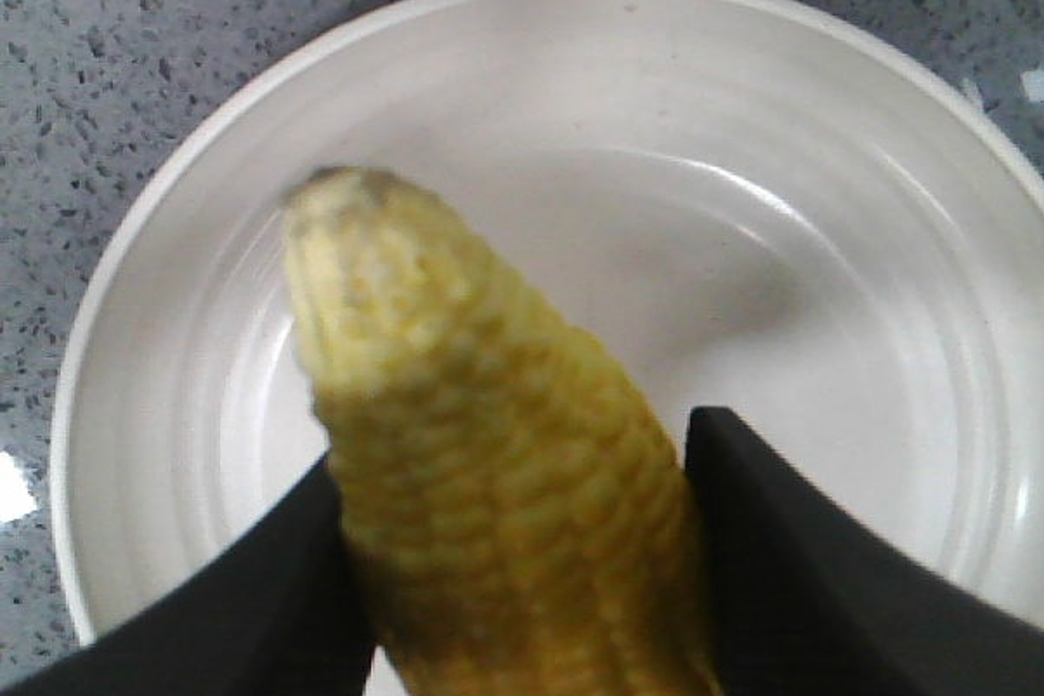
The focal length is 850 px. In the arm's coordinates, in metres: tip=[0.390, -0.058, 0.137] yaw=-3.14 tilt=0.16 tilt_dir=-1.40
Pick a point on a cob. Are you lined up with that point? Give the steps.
Cob: at (522, 521)
Where the gripper would land: (536, 468)
Error right in the picture ~ -0.001 m
Error up in the picture ~ 0.010 m (as if seen from straight overhead; perspective puts the point's pixel below the landing spot)
Picture right, in the arm's axes = (cos(yaw), sin(yaw)) = (cos(-3.14), sin(-3.14)) = (-1.000, -0.002)
Picture up, in the arm's axes = (-sin(yaw), cos(yaw)) = (0.002, -1.000)
Move = error right * picture right + error up * picture up = -0.001 * (-1.000, -0.002) + 0.010 * (0.002, -1.000) = (0.001, -0.010) m
Target = tip + move = (0.390, -0.058) + (0.001, -0.010) = (0.391, -0.068) m
Distance to move = sqrt(0.001**2 + (-0.010)**2) = 0.010 m
Lined up (within 0.02 m)? 0.010 < 0.02, so yes
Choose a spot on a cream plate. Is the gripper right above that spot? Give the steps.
Cream plate: at (803, 240)
Where the gripper would land: (536, 468)
Error right in the picture ~ 0.051 m
Error up in the picture ~ 0.023 m
Picture right, in the arm's axes = (cos(yaw), sin(yaw)) = (cos(-3.14), sin(-3.14)) = (-1.000, -0.002)
Picture up, in the arm's axes = (-sin(yaw), cos(yaw)) = (0.002, -1.000)
Move = error right * picture right + error up * picture up = 0.051 * (-1.000, -0.002) + 0.023 * (0.002, -1.000) = (-0.051, -0.023) m
Target = tip + move = (0.390, -0.058) + (-0.051, -0.023) = (0.339, -0.081) m
Distance to move = sqrt((-0.051)**2 + (-0.023)**2) = 0.056 m
Lined up (within 0.02 m)? 0.056 >= 0.02, so no
